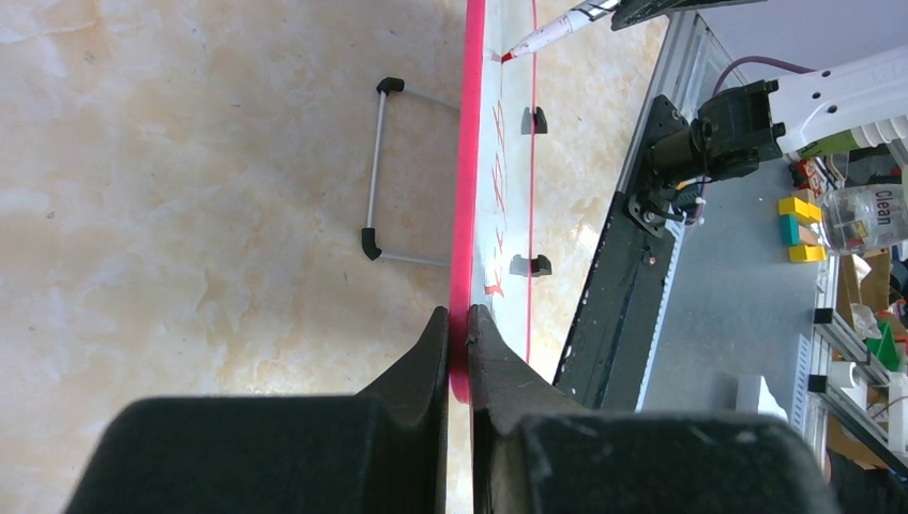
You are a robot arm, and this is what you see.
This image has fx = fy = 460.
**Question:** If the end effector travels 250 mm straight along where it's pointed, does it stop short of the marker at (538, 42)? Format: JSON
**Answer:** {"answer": false}

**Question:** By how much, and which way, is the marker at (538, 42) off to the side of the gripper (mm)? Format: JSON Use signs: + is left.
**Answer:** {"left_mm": -36}

